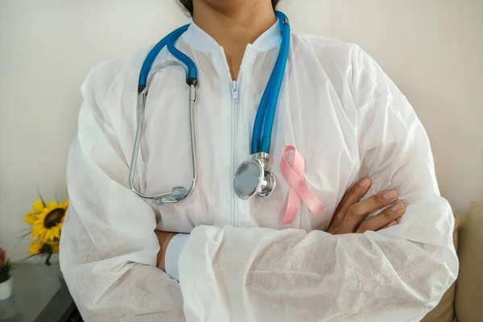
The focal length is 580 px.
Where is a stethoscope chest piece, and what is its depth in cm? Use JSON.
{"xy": [254, 178], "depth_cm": 80.7}
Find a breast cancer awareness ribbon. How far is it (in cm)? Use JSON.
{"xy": [297, 185], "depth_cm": 83.3}
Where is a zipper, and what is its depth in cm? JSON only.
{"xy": [233, 147], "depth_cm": 86.5}
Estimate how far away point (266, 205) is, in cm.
85.0
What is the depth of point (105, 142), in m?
0.856
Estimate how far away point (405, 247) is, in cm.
77.0
